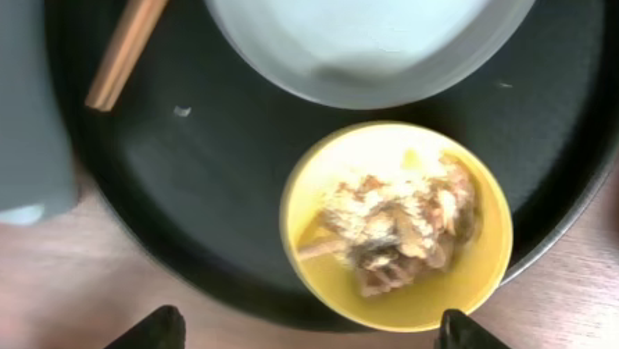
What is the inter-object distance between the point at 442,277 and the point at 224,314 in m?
0.18

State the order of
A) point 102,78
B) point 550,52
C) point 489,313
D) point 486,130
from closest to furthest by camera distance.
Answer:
point 550,52
point 486,130
point 489,313
point 102,78

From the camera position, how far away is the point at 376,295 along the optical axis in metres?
0.28

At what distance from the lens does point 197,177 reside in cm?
33.1

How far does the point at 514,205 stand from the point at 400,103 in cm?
9.2

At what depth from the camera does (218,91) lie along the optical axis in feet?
1.01

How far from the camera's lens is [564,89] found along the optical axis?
0.25 m

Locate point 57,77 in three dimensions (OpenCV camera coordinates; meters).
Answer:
(-0.184, -0.071, 0.325)

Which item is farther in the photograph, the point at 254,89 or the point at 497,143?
the point at 254,89

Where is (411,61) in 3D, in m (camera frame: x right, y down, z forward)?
(0.060, -0.067, 0.265)

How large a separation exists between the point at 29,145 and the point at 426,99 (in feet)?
0.92

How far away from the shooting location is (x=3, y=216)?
1.182 ft

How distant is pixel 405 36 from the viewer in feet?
0.86

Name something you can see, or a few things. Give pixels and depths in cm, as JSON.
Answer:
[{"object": "chopsticks", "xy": [145, 7], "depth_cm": 30.0}, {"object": "round black tray", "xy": [145, 195], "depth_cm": 34.8}, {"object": "yellow bowl", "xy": [476, 270], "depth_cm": 25.7}, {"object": "pale grey plate", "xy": [380, 0], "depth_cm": 26.1}]

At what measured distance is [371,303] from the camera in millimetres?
273

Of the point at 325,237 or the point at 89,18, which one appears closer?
the point at 325,237

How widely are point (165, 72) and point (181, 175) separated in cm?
7.5

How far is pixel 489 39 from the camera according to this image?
0.24 m
